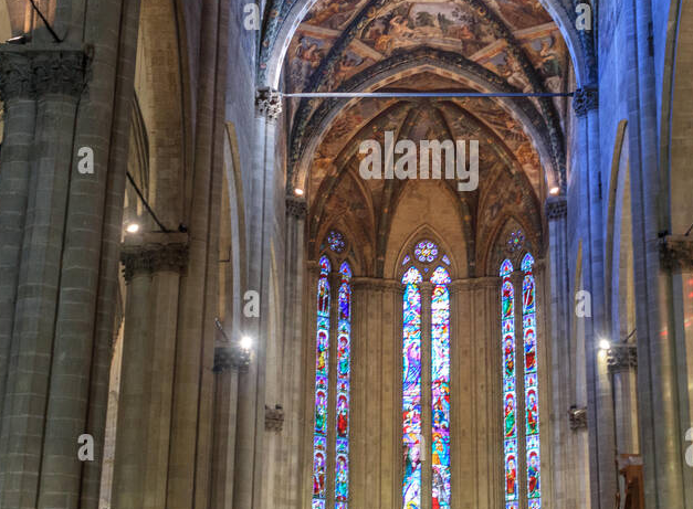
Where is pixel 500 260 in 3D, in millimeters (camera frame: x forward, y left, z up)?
(37616, -4446, -160)

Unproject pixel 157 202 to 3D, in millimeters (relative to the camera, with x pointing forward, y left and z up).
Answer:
(17859, 2553, 708)

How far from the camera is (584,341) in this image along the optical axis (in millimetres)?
27321

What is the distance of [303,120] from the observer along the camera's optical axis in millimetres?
32395

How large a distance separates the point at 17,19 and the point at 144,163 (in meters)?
7.46

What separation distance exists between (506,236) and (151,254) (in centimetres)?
2141

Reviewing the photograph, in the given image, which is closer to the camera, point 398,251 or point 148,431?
point 148,431

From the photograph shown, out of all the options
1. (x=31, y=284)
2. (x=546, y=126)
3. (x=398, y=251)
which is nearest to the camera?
(x=31, y=284)

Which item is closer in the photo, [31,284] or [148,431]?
[31,284]

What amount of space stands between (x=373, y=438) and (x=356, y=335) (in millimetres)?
3046

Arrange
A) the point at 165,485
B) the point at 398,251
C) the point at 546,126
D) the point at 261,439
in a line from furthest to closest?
the point at 398,251 > the point at 546,126 > the point at 261,439 > the point at 165,485

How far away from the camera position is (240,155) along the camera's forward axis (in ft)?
79.5

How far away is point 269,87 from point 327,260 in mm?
11478

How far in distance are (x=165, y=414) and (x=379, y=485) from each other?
19.7 metres

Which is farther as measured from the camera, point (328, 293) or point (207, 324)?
point (328, 293)

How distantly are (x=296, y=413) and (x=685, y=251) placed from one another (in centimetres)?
1634

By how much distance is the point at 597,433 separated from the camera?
24.5 m

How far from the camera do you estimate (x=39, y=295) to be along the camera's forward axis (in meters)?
11.6

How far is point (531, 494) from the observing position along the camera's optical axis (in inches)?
1366

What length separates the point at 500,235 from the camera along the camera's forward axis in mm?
37718

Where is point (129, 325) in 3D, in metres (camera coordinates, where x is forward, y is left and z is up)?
(17.54, 2.86, -0.93)

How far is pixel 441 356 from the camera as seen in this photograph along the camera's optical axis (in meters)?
37.3

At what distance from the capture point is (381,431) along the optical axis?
3627cm
